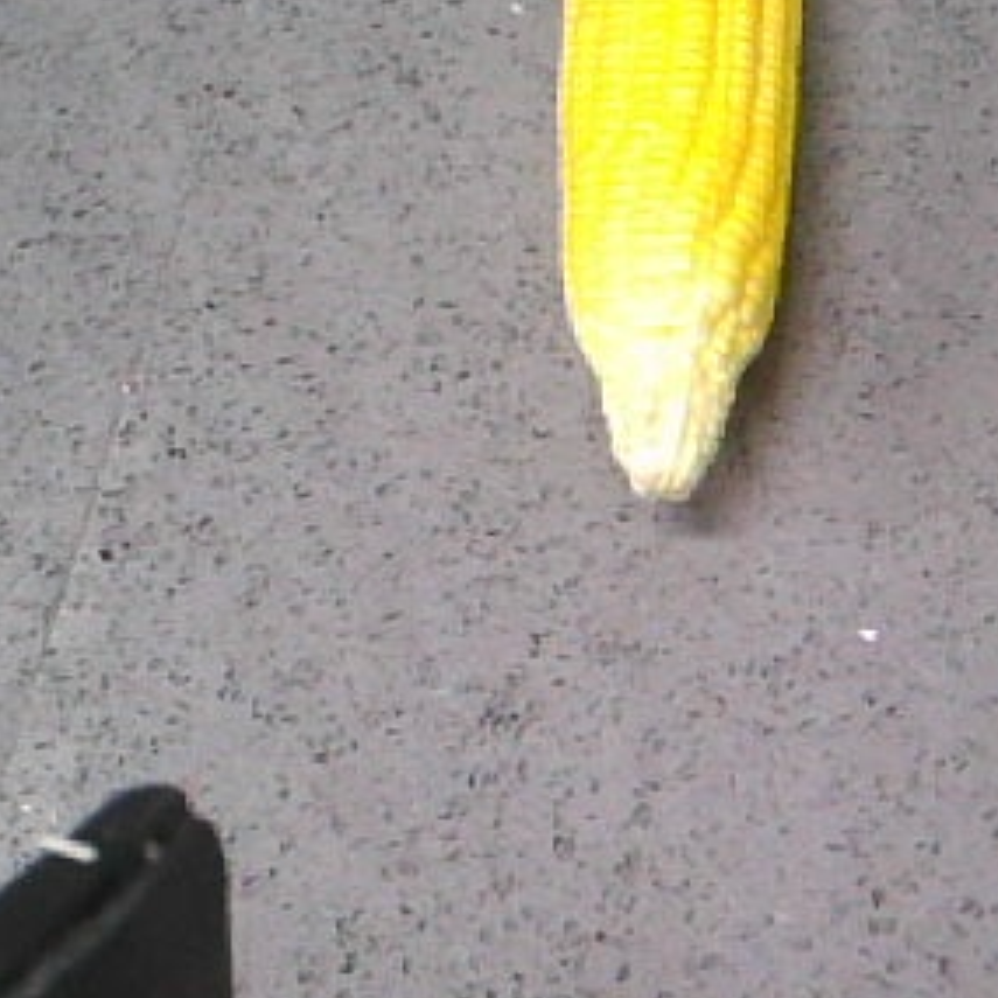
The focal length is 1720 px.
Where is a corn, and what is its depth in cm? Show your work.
Pixel: (684, 1)
Edges: (561, 131), (791, 144)
Size in the image = √((791 − 561)² + (144 − 131)²) = 230 px
Actual size ≈ 4.5 cm
Depth = focal length × actual size ÷ size in the image = 1720 × 4.5 ÷ 230 = 33.7 cm
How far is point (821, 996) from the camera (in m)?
0.28
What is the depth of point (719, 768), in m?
0.30
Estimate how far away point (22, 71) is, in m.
0.40
